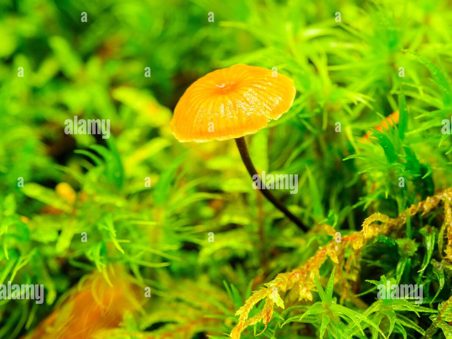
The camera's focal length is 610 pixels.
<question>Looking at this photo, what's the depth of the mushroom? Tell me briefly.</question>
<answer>Measured from the camera, the mushroom is 0.07 m away.</answer>
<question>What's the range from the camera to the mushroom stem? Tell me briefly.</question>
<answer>The depth of the mushroom stem is 0.08 m.</answer>
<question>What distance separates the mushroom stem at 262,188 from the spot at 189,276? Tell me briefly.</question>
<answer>The Euclidean distance from the mushroom stem at 262,188 to the spot at 189,276 measures 0.02 m.</answer>
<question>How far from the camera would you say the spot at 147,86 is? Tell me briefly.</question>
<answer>The range from the camera to the spot at 147,86 is 0.11 m.</answer>
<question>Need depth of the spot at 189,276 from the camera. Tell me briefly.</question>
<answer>In this image, the depth of the spot at 189,276 is roughly 0.10 m.</answer>
